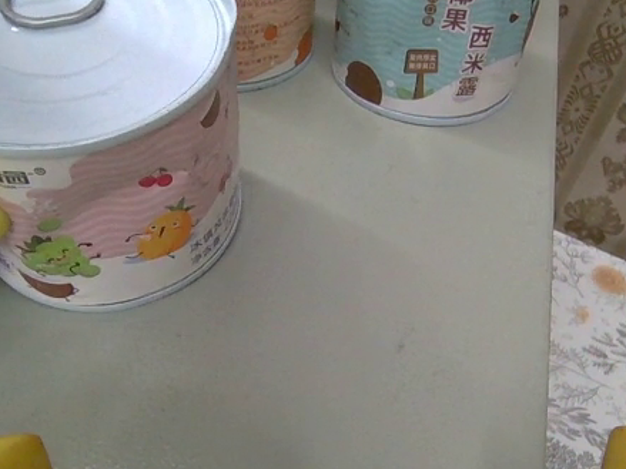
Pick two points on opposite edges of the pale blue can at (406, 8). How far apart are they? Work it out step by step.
Actual size ≈ 6.8 cm
Edge pixels: (338, 4), (534, 17)
Size in pixels = sqrt((534 - 338)^2 + (17 - 4)^2) = 196 px
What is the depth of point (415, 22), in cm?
18.0
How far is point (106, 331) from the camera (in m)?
0.14
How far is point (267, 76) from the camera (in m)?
0.21
